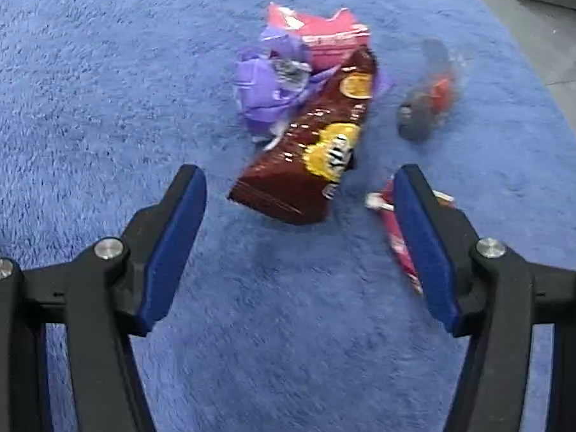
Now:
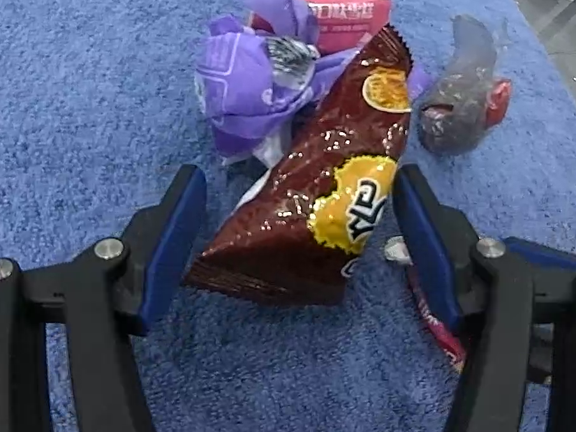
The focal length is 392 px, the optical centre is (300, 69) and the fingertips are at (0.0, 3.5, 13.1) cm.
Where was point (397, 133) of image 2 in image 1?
[360, 110]
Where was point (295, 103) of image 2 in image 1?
[296, 99]
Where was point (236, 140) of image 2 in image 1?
[259, 124]
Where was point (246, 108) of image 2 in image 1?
[264, 103]
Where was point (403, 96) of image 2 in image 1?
[367, 88]
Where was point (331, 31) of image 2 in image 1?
[325, 54]
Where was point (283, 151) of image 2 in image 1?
[287, 122]
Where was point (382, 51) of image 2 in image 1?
[358, 62]
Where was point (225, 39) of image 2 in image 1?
[249, 63]
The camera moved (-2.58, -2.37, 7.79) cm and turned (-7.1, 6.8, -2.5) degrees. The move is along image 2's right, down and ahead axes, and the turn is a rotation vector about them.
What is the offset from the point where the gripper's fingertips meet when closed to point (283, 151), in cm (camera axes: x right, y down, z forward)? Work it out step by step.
In image 1: (287, 122)
Lens distortion: small
Corrected for the turn = (287, 122) rotated by (7.1, -6.8, 2.5) degrees = (239, 72)
Disparity in y = 72 - 151 = -79 px
Pixels from centre = 72 - 69 = 3 px
Depth = (focal length * move down - pixels from centre * move ahead) / disparity = (392 * (-2.37) - 3 * 7.79) / (-79) = (-929.04 - 23.37) / (-79) = -952.41 / (-79) = 12.1 cm
Right of the camera = (x - centre x) * depth / focal length = (283 - 300) * 12.1 / 392 = -0.5 cm
Down from the camera = (y - centre y) * depth / focal length = (151 - 69) * 12.1 / 392 = 2.5 cm
From the fingertips = (right, down, depth) - fingertips = (-0.5, 2.5, 12.1) - (0.0, 3.5, 13.1) = (-0.5, -1.0, -1.0) cm
If I closed now, would that point be between the fingertips? maybe
